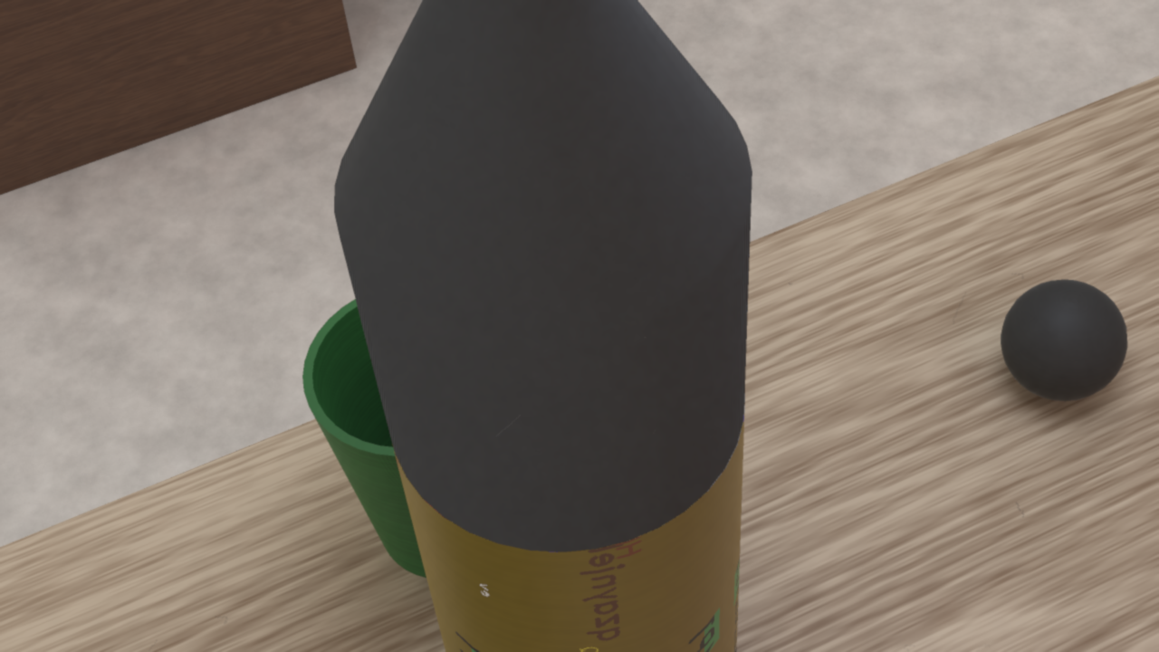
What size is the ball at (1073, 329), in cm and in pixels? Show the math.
Real size ≈ 4.2 cm
Opposite edges: (1020, 383), (1108, 296)
Size in the image = √((1108 − 1020)² + (383 − 296)²) = 124 px
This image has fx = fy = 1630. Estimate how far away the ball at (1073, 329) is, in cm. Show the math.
Distance from the camera = focal length × real size / size in the image = 1630 × 4.2 / 124 = 55.2 cm
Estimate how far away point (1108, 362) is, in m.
0.555
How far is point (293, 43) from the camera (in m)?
2.028
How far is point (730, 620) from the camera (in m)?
0.454
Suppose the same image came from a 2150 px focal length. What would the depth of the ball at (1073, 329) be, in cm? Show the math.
Distance from the camera = focal length × real size / size in the image = 2150 × 4.2 / 124 = 72.8 cm
